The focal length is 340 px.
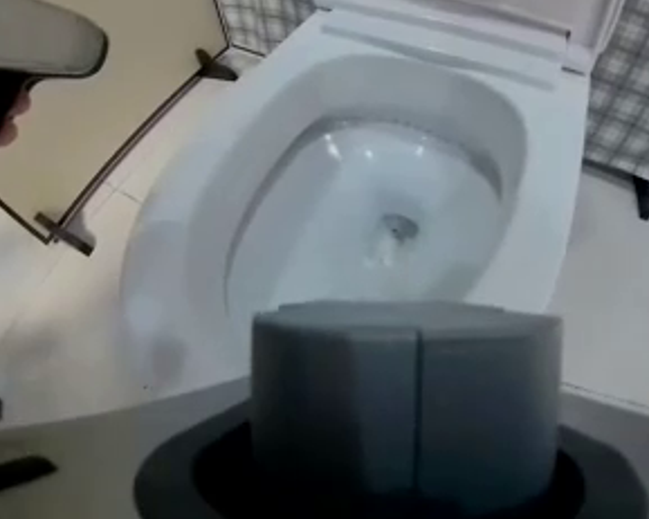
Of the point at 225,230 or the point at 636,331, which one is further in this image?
the point at 636,331

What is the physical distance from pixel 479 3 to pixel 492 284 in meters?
0.330

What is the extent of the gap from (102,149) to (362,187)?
2.600ft

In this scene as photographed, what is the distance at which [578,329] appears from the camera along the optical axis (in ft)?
1.820

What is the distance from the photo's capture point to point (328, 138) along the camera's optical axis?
1.484 feet

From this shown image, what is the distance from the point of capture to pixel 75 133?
2.489 ft

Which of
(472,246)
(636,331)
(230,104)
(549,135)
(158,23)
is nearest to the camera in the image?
(549,135)

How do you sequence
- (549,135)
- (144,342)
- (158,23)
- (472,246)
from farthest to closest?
1. (158,23)
2. (472,246)
3. (549,135)
4. (144,342)

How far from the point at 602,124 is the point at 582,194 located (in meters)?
0.183

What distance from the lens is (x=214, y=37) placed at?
1.001 meters

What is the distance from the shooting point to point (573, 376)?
52.3cm

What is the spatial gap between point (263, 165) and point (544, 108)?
298 mm

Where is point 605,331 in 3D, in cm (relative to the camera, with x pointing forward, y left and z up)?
(53.9, -54.8, -16.7)

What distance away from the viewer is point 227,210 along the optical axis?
309 millimetres

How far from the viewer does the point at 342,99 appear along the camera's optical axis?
1.303 feet

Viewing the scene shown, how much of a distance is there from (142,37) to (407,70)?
33.69 inches

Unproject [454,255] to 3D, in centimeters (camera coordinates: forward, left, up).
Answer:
(42.1, -16.9, 0.3)

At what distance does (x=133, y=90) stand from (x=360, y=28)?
80.7 centimetres

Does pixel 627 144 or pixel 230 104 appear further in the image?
pixel 627 144

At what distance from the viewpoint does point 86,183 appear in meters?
0.844

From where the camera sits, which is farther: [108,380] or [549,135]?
[108,380]

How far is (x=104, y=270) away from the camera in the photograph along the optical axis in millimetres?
759

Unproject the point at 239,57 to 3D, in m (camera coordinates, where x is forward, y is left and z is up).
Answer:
(1.055, 0.321, 0.688)
